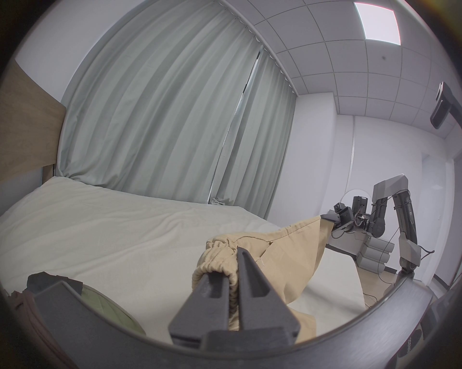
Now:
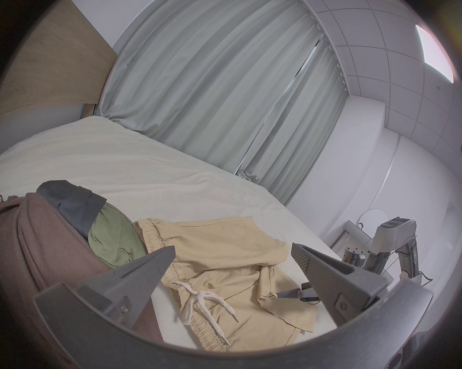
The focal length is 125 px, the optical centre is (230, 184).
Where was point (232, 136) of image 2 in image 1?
[194, 167]
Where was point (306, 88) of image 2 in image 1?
[255, 102]
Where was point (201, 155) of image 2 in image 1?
[168, 194]
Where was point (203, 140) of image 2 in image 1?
[166, 179]
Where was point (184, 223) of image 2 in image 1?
[161, 285]
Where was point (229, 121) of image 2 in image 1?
[188, 154]
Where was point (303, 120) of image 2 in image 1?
[259, 133]
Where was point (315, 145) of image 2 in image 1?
[277, 152]
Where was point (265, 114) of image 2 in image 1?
[221, 138]
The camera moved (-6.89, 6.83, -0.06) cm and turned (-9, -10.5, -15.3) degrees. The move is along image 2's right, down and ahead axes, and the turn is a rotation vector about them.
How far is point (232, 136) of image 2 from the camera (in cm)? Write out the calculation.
Same point in image 1: (194, 167)
Lens distortion: small
Corrected for the turn = (194, 167) rotated by (9, 10.5, 15.3) degrees = (225, 141)
Disparity in x = 225 - 232 = -7 px, too small to triangulate
Depth ≈ 117.9 cm
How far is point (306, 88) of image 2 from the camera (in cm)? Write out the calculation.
Same point in image 1: (255, 102)
Lens distortion: too large to triangulate
Depth ≈ 114.4 cm
